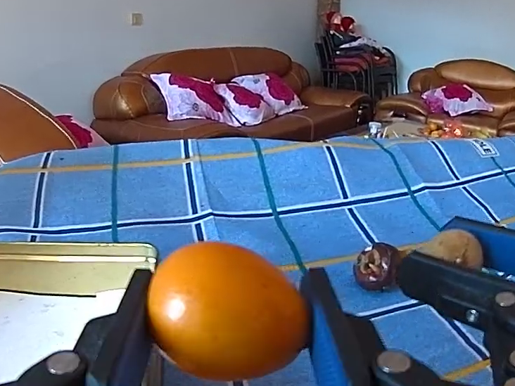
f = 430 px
Does the smooth orange fruit seen at column 227, row 314 measure less than 0.02 m from side to side?
Options: No | Yes
No
For my depth test, please say which of the smooth orange fruit seen at column 227, row 314 and the gold tray seen at column 51, row 267 is the farther object.
Options: the smooth orange fruit | the gold tray
the gold tray
Quick check: how far is the gold tray seen at column 51, row 267 from the smooth orange fruit seen at column 227, row 314?
Options: 0.23 m | 0.11 m
0.23 m
